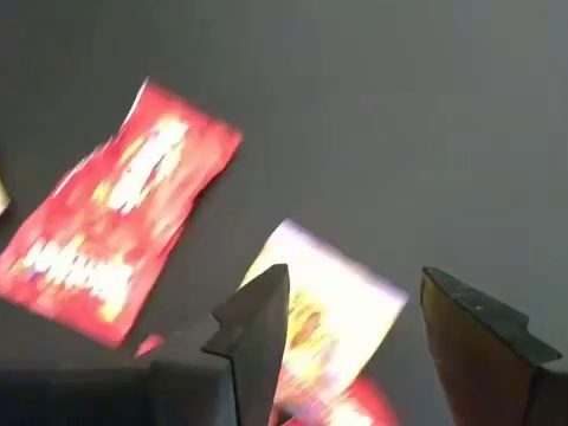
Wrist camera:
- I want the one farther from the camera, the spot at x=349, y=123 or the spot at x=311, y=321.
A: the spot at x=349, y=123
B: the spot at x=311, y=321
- A
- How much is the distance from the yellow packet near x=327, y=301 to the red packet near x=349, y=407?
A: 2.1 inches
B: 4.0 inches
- A
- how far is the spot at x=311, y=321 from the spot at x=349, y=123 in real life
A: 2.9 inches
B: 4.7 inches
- B
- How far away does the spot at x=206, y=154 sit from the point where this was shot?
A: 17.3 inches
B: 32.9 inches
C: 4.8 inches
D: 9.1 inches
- D
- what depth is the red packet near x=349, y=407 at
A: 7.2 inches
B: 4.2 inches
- A
